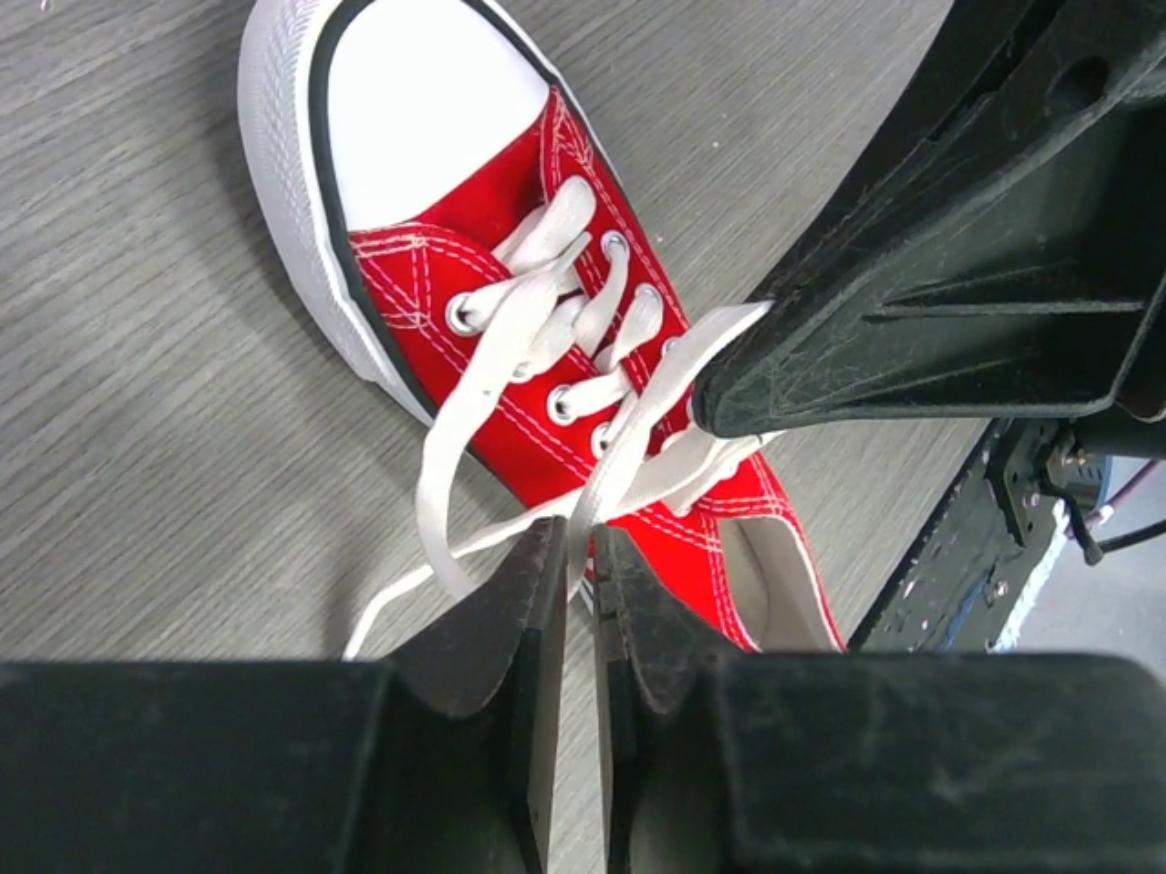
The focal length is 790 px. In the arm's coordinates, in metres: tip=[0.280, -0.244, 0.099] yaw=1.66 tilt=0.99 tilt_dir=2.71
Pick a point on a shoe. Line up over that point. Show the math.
Shoe: at (478, 280)
Going straight down, the gripper lands at: (386, 489)
Offset right in the image ≈ 0.002 m
Offset up in the image ≈ 0.051 m
Image right, in the arm's axes = (cos(yaw), sin(yaw)) = (cos(1.66), sin(1.66)) = (-0.089, 0.996)
Image up, in the arm's axes = (-sin(yaw), cos(yaw)) = (-0.996, -0.089)
Move = offset right × image right + offset up × image up = 0.002 × (-0.089, 0.996) + 0.051 × (-0.996, -0.089) = (-0.051, -0.003) m
Goal = tip + move = (0.280, -0.244) + (-0.051, -0.003) = (0.229, -0.247) m
Length of the move = √((-0.051)² + (-0.003)²) = 0.051 m
Lined up to begin with (within 0.02 m)? 0.051 ≥ 0.02, so no
